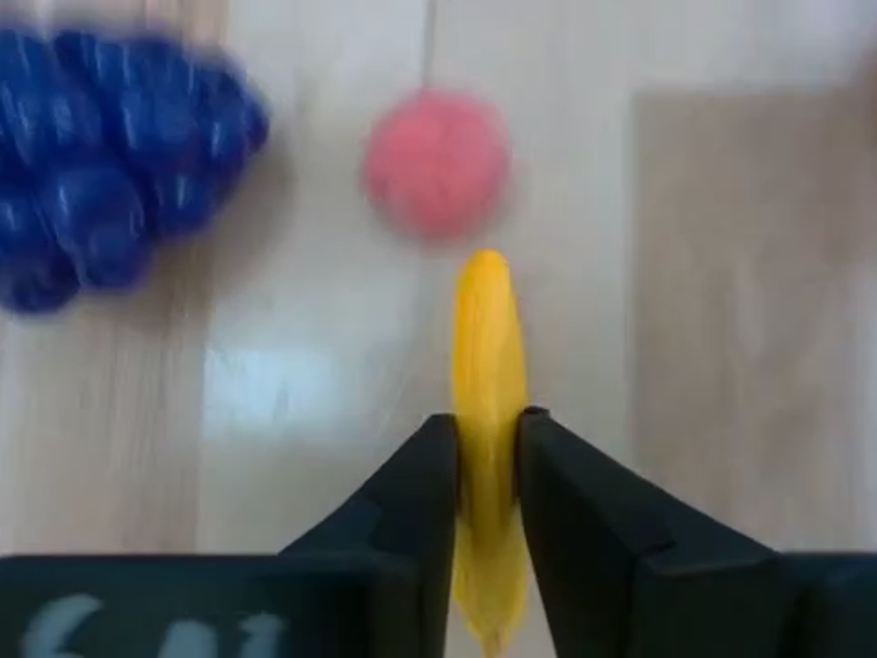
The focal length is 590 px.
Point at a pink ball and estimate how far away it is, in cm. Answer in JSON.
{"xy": [435, 158], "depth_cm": 10.4}
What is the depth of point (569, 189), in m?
0.122
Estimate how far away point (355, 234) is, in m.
0.123
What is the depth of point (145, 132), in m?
0.088
